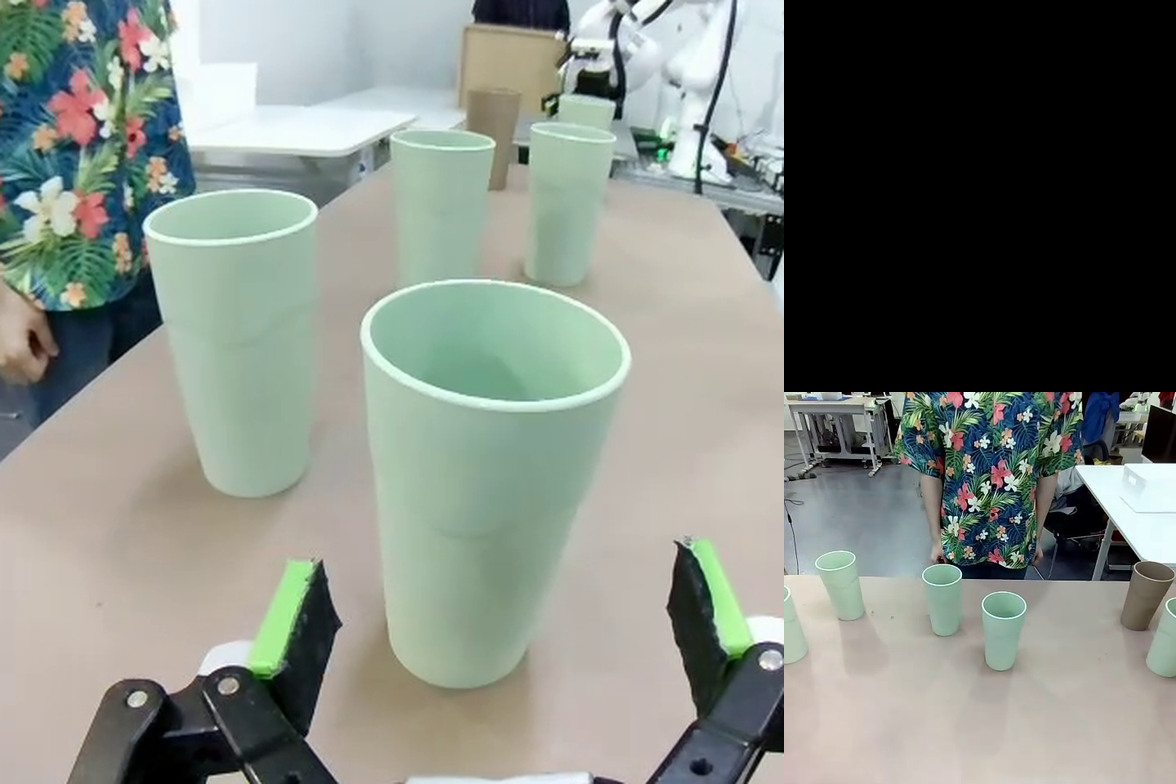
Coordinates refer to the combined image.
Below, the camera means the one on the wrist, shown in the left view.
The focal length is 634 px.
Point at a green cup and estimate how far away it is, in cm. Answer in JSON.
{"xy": [491, 473], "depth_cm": 18.0}
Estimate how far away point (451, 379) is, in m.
0.25
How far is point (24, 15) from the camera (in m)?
0.51
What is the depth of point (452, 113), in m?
2.33
